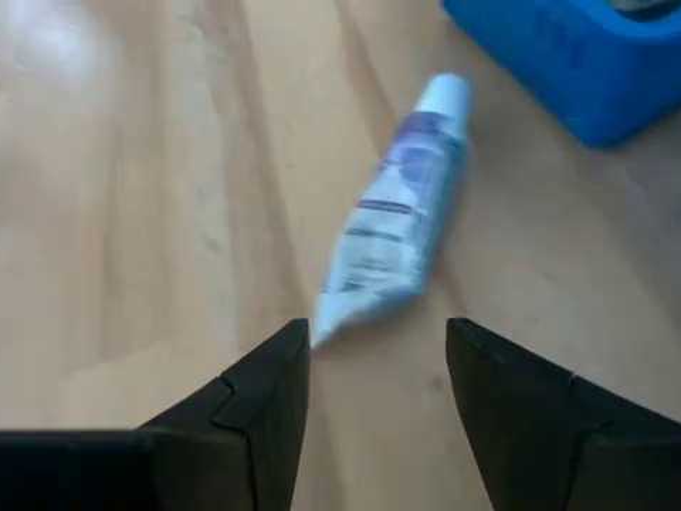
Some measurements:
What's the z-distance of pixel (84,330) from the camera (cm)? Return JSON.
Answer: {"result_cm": 16.5}
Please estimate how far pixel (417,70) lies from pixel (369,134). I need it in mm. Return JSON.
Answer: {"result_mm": 34}
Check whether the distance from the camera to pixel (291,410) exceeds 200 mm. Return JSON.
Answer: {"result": false}
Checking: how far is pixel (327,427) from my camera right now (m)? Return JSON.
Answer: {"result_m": 0.130}
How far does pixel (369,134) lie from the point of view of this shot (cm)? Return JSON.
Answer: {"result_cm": 17.2}
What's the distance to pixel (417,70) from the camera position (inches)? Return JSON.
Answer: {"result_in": 7.1}
